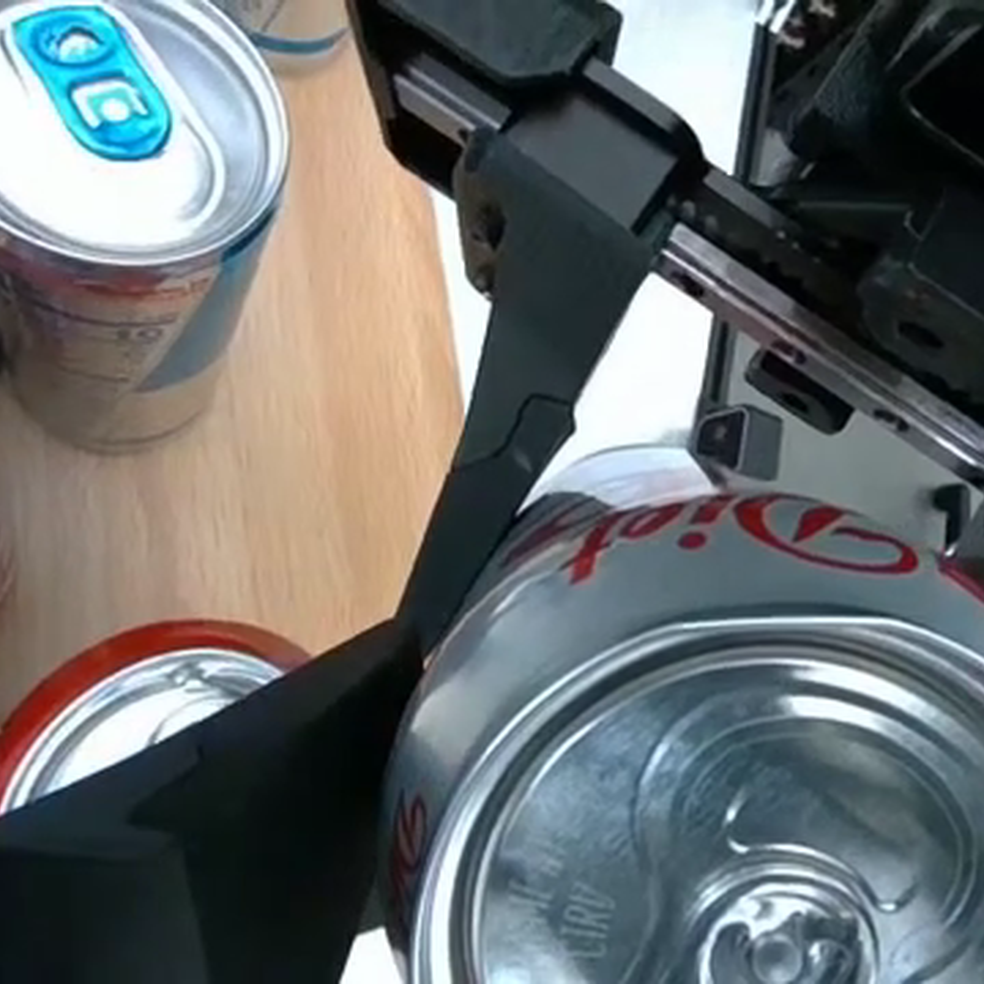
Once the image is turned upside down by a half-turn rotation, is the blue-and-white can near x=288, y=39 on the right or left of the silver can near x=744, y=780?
Right
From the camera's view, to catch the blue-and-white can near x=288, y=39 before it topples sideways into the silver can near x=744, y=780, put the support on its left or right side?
Right
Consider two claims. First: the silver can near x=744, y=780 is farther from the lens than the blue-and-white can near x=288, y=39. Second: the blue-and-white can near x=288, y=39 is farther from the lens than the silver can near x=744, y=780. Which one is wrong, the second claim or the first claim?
The first claim
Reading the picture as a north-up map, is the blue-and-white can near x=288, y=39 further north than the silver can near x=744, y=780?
Yes
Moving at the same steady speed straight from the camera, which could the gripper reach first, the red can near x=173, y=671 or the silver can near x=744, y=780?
The silver can
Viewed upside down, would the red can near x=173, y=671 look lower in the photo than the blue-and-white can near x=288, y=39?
No
